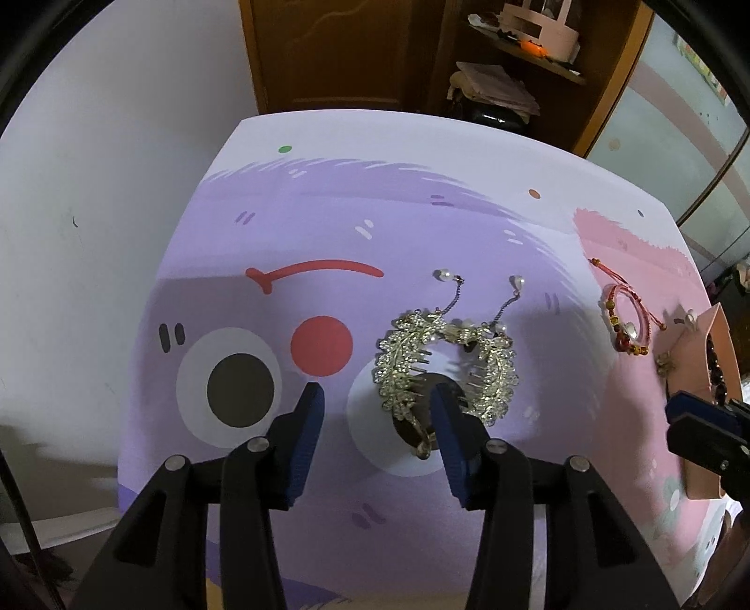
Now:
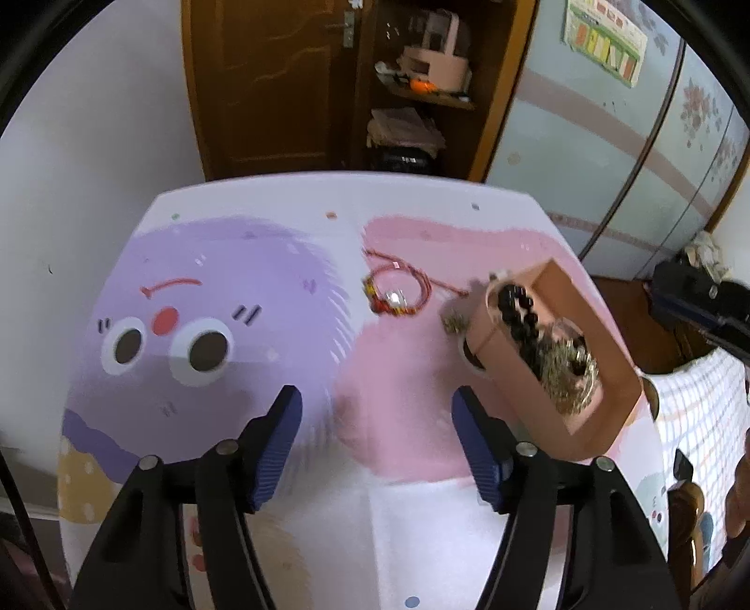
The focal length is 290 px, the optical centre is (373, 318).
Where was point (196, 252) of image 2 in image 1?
[351, 214]
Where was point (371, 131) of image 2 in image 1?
[457, 84]
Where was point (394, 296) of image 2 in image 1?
[631, 329]
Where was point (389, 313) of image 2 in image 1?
[628, 351]
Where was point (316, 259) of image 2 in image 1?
[546, 260]
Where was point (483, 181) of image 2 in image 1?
[582, 160]
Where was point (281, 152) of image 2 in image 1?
[350, 95]
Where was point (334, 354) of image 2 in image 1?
[591, 407]
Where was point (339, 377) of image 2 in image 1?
[596, 437]
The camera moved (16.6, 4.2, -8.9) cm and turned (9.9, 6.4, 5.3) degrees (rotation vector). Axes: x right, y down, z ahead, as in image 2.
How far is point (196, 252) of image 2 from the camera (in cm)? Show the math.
Same point in image 1: (351, 214)
Lens distortion: too large to triangulate
Depth ~ 28.9 cm
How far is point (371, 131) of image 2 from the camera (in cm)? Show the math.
Same point in image 1: (457, 84)
Lens distortion: too large to triangulate
Depth ~ 111.3 cm
